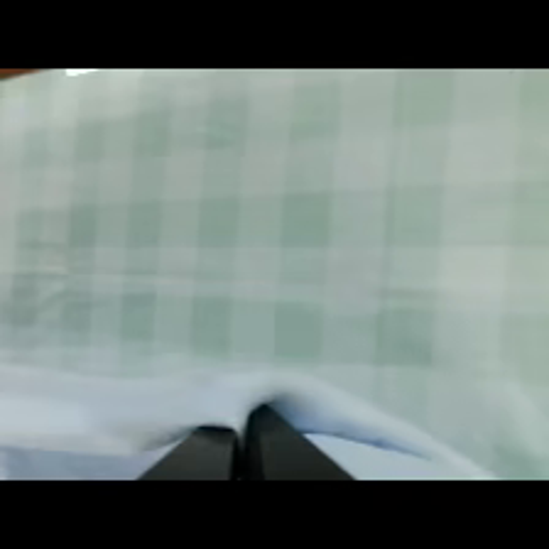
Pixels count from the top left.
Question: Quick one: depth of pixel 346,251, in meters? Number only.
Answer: 0.399

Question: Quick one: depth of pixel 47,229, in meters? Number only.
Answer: 0.557

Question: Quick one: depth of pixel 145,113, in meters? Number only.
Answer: 0.505

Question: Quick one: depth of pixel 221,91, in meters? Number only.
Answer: 0.466

